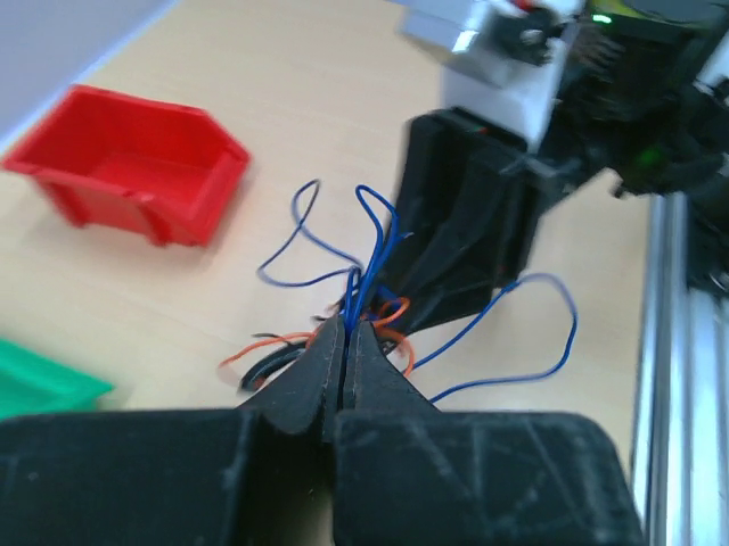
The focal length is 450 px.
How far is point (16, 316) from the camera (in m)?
0.392
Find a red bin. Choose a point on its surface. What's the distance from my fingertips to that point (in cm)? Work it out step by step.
Where the fingertips would meet: at (350, 328), depth ≈ 14.9 cm
Red bin: at (150, 167), depth ≈ 48.7 cm
Forward = object depth − fingertip depth = 48.7 − 14.9 = 33.8 cm
Right of the fingertips ≈ -23.3 cm
Down from the fingertips ≈ -13.9 cm
Distance = √(forward² + right² + down²) = √(33.8² + (-23.3)² + (-13.9)²) = 43.3 cm
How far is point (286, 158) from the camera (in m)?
0.509
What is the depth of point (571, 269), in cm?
45.2
